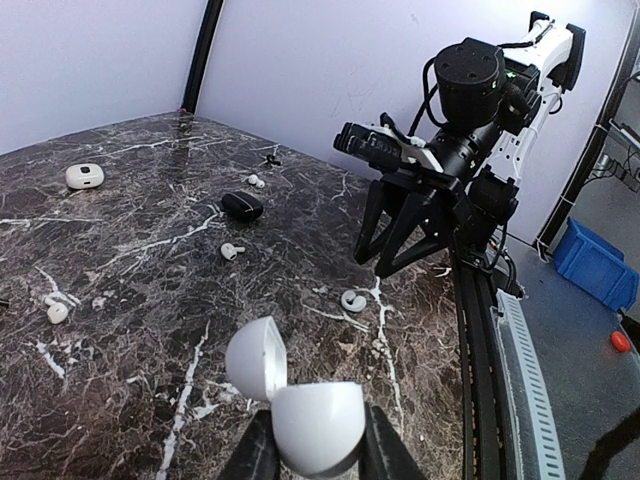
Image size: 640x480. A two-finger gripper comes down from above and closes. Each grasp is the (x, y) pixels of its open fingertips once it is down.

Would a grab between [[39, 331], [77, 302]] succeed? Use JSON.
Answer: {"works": true}

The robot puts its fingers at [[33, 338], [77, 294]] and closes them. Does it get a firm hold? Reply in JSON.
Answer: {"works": true}

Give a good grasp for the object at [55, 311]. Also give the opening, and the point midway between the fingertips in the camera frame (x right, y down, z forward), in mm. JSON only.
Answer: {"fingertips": [[45, 306], [74, 327]], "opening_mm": 36, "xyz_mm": [-200, 60, 217]}

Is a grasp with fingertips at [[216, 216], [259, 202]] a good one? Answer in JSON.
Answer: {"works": true}

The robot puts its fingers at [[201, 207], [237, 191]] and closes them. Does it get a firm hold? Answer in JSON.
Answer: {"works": false, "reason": "misses"}

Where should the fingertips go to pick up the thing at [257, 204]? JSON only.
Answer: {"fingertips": [[213, 203], [268, 216]]}

